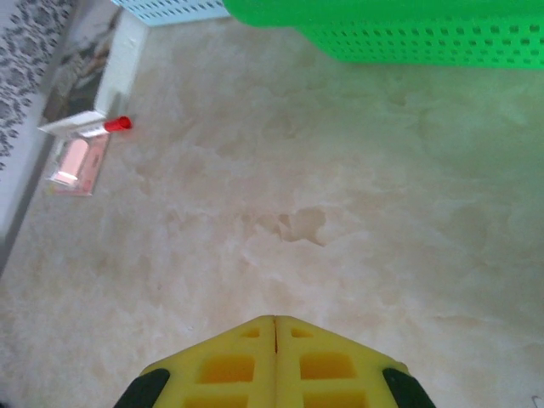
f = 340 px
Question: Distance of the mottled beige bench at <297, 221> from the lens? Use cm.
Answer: Roughly 24.7 cm

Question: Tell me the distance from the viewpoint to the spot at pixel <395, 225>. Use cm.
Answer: Roughly 20.7 cm

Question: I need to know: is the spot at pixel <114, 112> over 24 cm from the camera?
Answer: Yes

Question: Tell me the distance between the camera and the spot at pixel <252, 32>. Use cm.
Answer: Roughly 34.0 cm

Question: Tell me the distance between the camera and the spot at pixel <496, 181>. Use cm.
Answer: Roughly 18.2 cm

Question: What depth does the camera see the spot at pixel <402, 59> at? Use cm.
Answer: Roughly 21.8 cm

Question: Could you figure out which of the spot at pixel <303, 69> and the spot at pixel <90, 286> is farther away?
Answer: The spot at pixel <90, 286>

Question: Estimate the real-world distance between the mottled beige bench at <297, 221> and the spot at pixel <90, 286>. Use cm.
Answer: Roughly 27.1 cm

